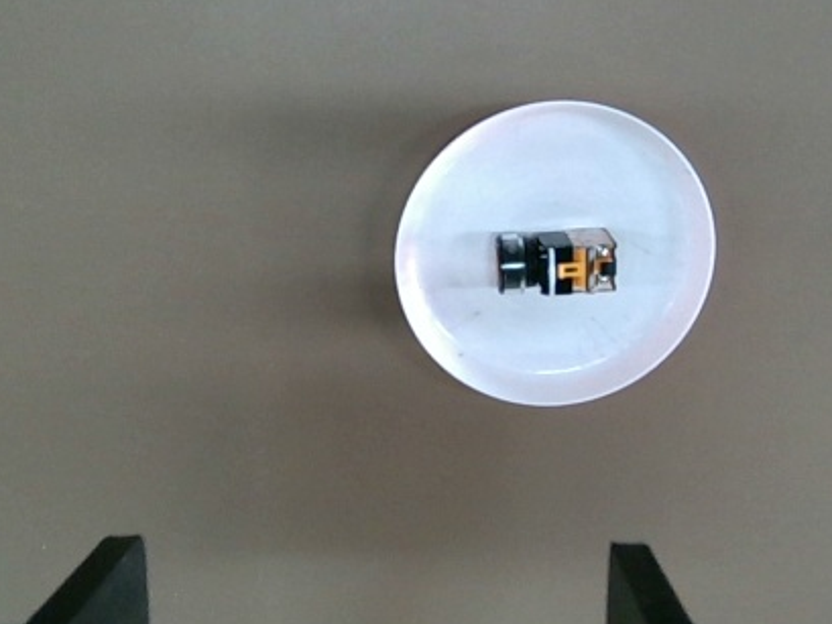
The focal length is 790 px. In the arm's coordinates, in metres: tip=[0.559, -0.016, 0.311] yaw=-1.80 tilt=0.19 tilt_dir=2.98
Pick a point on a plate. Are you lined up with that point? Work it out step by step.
Plate: pixel (556, 165)
Where the gripper would land: (404, 225)
Gap right in the image ≈ 0.088 m
Gap up in the image ≈ 0.030 m
Image right, in the arm's axes = (cos(yaw), sin(yaw)) = (cos(-1.80), sin(-1.80)) = (-0.227, -0.974)
Image up, in the arm's axes = (-sin(yaw), cos(yaw)) = (0.974, -0.227)
Move = gap right × image right + gap up × image up = 0.088 × (-0.227, -0.974) + 0.030 × (0.974, -0.227) = (0.009, -0.093) m
Goal = tip + move = (0.559, -0.016) + (0.009, -0.093) = (0.568, -0.109) m
Length of the move = √(0.009² + (-0.093)²) = 0.093 m
Lined up (within 0.02 m)? 0.093 ≥ 0.02, so no
